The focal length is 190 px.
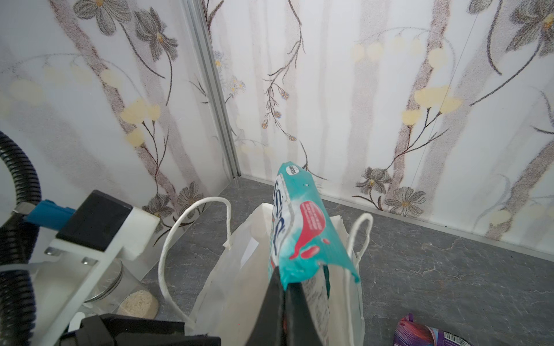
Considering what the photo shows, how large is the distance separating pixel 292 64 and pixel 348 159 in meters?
0.295

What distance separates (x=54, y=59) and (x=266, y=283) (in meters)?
0.474

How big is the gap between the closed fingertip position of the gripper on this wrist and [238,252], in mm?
176

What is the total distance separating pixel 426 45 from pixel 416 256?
1.456 ft

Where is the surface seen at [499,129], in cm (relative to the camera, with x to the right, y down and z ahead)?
(45.1, -7.2, 41.1)

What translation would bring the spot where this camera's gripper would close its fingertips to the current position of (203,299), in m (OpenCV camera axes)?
(-0.082, 0.078, 0.106)

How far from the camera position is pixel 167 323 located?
17.2 cm

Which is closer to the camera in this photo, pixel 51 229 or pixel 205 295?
pixel 51 229

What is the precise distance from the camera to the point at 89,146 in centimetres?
37.7

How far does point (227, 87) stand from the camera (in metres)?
0.612

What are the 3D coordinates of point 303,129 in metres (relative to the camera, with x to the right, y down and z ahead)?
(0.060, -0.105, 0.591)

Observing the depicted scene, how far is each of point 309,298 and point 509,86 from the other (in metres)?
0.547

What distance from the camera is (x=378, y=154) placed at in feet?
1.778

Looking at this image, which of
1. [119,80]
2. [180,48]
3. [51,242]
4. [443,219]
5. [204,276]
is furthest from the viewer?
[443,219]

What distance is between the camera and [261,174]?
76.0 centimetres

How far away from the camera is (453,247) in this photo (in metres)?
0.491

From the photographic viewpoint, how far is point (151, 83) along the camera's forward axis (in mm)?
458

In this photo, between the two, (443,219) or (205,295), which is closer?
(205,295)

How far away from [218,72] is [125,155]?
0.330 m

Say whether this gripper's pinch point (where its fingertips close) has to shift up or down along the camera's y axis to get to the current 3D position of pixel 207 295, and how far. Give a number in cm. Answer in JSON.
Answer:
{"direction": "down", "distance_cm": 7.7}

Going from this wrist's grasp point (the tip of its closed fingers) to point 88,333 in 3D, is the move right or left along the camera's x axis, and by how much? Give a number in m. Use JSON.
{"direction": "left", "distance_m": 0.126}

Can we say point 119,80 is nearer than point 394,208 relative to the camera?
Yes

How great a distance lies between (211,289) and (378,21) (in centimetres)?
51.6

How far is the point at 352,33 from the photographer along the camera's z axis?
1.387ft

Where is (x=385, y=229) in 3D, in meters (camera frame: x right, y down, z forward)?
(0.279, 0.164, 0.541)

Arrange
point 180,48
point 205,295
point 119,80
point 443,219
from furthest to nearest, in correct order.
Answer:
point 443,219, point 180,48, point 119,80, point 205,295

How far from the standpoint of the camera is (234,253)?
0.804 feet
